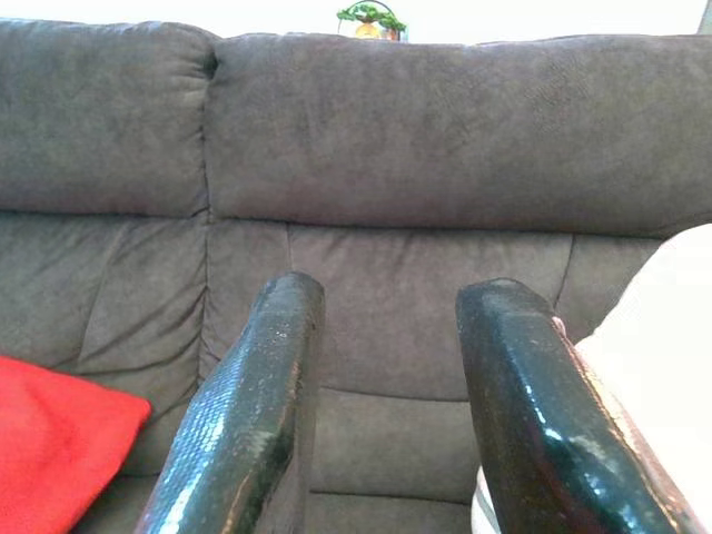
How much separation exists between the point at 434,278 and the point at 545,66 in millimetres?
243

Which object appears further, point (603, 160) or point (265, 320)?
point (603, 160)

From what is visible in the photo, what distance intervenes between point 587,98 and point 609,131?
0.04 m

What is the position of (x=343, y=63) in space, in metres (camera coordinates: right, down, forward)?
(-0.018, -0.201, 0.457)

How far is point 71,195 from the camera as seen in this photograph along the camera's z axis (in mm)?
507

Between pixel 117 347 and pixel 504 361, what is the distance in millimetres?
557

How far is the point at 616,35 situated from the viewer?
0.47m

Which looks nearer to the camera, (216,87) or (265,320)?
(265,320)

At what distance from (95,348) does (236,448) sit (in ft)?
1.84

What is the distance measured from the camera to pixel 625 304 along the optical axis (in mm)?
375

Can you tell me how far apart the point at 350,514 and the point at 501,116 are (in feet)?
1.49

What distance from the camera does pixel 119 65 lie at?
476 mm

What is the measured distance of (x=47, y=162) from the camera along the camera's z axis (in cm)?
48.8

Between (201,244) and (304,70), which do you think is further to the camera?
(201,244)

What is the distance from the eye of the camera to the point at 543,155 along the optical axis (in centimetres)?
45.0

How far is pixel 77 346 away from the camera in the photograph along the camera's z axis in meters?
0.52

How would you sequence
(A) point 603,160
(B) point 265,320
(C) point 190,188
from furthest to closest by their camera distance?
(C) point 190,188, (A) point 603,160, (B) point 265,320

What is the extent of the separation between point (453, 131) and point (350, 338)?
0.24 metres

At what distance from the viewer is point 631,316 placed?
36.0 centimetres

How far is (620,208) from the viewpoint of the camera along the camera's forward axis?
18.57 inches

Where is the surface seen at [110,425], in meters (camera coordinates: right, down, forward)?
(-0.277, 0.183, 0.493)

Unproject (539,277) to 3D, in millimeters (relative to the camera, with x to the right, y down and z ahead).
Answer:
(197, 18, 495)

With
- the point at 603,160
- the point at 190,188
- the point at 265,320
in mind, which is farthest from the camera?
the point at 190,188
